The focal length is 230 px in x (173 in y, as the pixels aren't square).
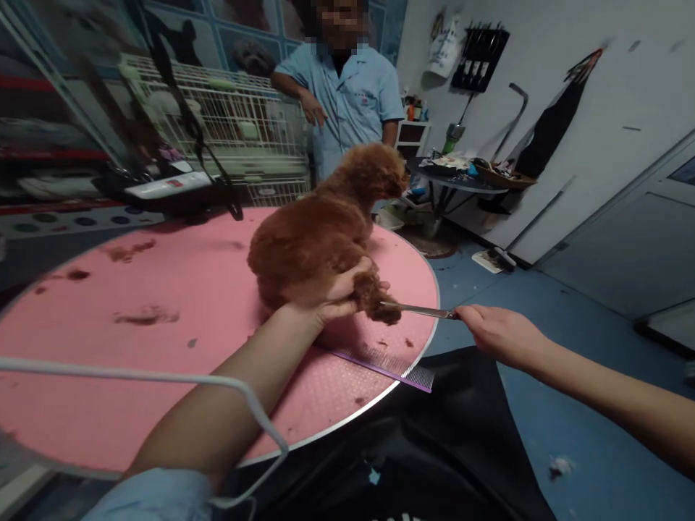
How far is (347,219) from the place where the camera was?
0.40 metres

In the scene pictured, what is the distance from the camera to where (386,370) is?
36.6cm

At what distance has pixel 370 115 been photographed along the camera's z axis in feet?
3.73

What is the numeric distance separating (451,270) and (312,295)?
1.52 m

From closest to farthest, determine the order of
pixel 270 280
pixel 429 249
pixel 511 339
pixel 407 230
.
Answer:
1. pixel 511 339
2. pixel 270 280
3. pixel 429 249
4. pixel 407 230

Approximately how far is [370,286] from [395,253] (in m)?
0.34

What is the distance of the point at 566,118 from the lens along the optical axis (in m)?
1.04

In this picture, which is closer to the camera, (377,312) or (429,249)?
(377,312)

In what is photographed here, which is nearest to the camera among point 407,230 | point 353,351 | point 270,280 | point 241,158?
point 270,280

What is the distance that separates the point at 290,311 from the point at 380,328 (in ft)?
0.69

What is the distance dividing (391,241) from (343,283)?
39.2 cm

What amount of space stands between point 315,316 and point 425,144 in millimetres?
2246

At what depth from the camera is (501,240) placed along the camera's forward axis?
5.442 ft

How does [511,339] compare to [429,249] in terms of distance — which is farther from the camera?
[429,249]

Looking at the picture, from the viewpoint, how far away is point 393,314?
10.43 inches

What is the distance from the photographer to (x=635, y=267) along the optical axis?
1.15m

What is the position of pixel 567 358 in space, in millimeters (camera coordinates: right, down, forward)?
(234, 140, 199)

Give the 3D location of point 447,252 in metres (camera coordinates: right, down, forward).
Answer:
(0.807, -0.084, 1.730)

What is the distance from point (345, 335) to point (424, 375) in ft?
0.52

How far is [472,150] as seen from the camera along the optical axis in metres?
1.41

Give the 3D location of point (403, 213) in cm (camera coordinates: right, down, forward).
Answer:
(51.5, -57.6, 203.8)

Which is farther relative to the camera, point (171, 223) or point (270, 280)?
point (171, 223)

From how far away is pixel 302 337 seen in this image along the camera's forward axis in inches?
11.16
